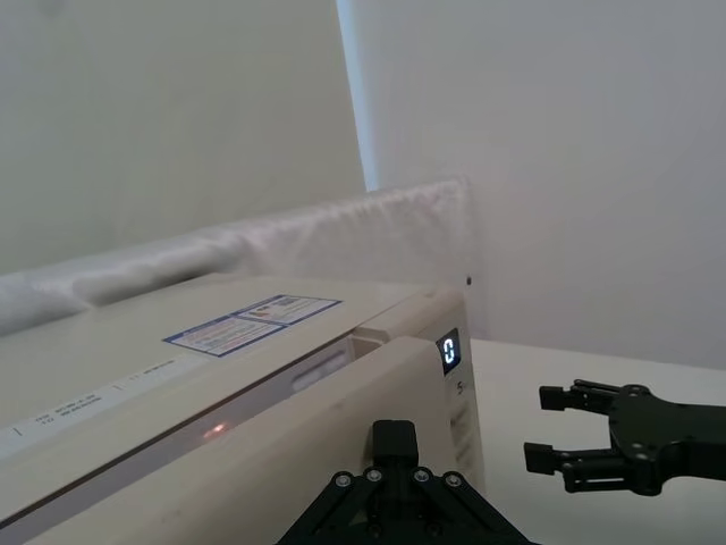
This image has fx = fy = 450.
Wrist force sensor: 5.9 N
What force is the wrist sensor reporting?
5.9 N
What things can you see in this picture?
A cream-coloured appliance, black grippers, labels, white fabric, pale surfaces
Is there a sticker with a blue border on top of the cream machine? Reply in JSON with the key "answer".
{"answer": "yes"}
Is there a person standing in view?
No, nobody is visible.
Is the bare pale wall near (533, 149) less than 20 in from the camera?
nope
What's the depth of the spot at pixel (116, 67) in this frame?
~20.3 in
